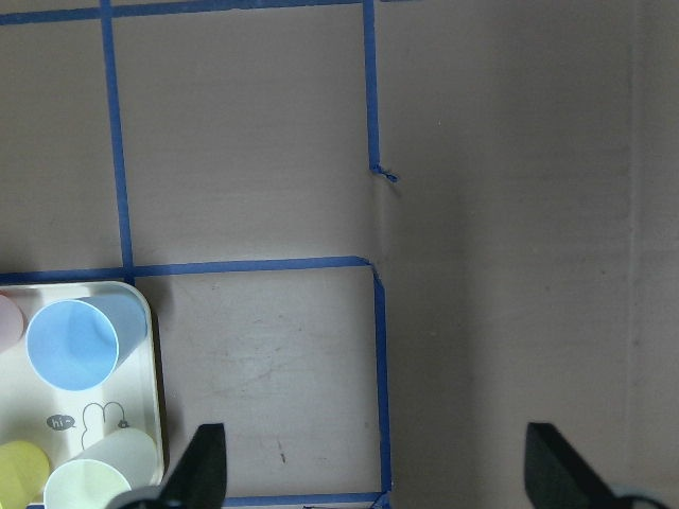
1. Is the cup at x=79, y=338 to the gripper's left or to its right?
left
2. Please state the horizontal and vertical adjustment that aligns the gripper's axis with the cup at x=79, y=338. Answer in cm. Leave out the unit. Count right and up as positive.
(-25.6, -4.9)
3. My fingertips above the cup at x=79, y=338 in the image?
no
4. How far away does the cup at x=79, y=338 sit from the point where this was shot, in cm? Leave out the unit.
45.2
